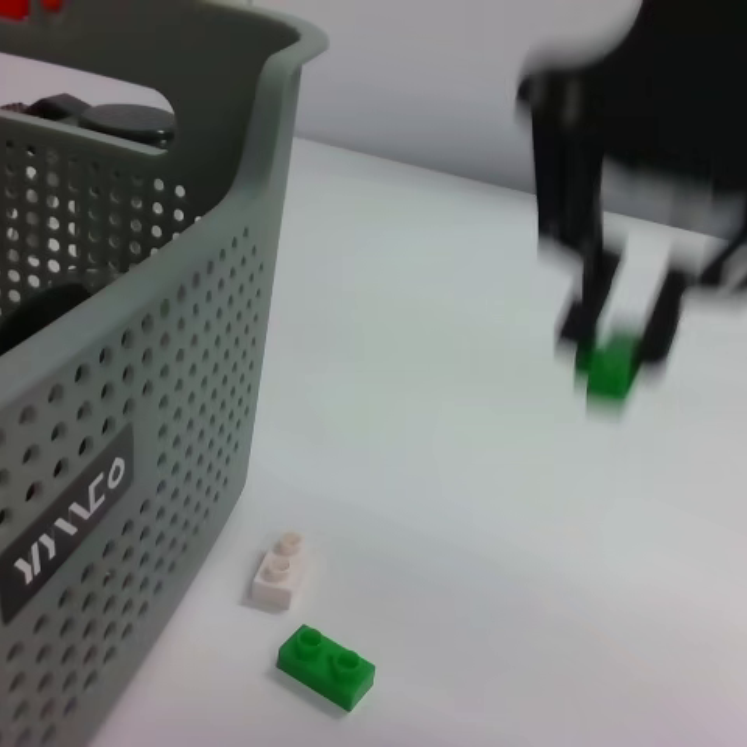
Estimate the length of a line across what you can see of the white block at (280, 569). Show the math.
Real size ≈ 1.6 cm
Edge pixels: (263, 561), (300, 579)
Size in the image = sqrt((300 - 263)^2 + (579 - 561)^2) = 41 px
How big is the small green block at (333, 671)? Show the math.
Real size ≈ 3.3 cm
Edge pixels: (285, 642), (366, 691)
Size in the image = sqrt((366 - 285)^2 + (691 - 642)^2) = 95 px
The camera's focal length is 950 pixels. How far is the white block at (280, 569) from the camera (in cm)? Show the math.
Distance from the camera = focal length * real size / size in the image = 950 * 1.6 / 41 = 37.1 cm
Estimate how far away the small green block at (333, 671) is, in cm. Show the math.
Distance from the camera = focal length * real size / size in the image = 950 * 3.3 / 95 = 33.0 cm
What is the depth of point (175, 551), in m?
0.311
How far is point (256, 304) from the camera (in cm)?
33.5
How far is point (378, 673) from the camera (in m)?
0.339
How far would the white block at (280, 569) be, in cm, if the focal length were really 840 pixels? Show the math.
Distance from the camera = focal length * real size / size in the image = 840 * 1.6 / 41 = 32.8 cm
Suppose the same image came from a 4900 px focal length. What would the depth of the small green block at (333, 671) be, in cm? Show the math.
Distance from the camera = focal length * real size / size in the image = 4900 * 3.3 / 95 = 170.2 cm
